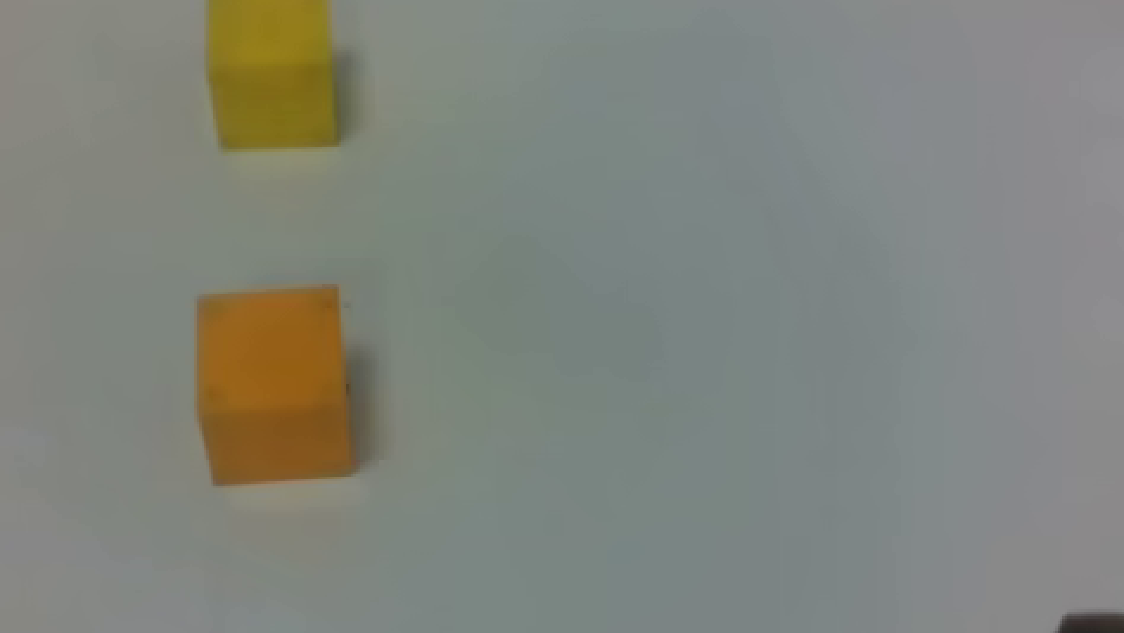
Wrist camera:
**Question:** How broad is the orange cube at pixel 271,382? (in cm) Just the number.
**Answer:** 3.9

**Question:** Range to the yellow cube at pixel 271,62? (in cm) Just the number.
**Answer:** 46.1

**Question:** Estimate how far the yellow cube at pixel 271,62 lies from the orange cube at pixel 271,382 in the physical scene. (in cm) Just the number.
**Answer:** 12.7

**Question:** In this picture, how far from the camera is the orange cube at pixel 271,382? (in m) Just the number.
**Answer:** 0.383

